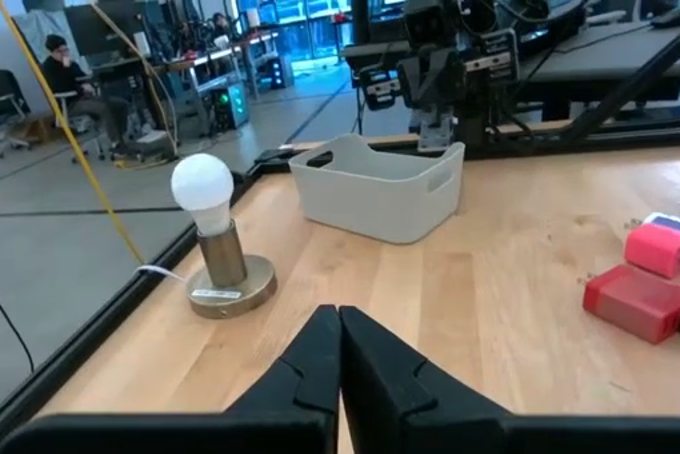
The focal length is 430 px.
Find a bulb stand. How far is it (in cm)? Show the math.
Position in the image: (231, 287)
Endpoints: (215, 235), (241, 314)
Size in the image = sqrt((241 - 215)**2 + (314 - 235)**2) = 83 px
Physical size ~ 8.3 cm
Depth = focal length * physical size / size in the image = 430 * 8.3 / 83 = 43.0 cm
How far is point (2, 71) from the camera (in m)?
4.900
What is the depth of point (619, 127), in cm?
66.1
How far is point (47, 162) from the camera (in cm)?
502.4
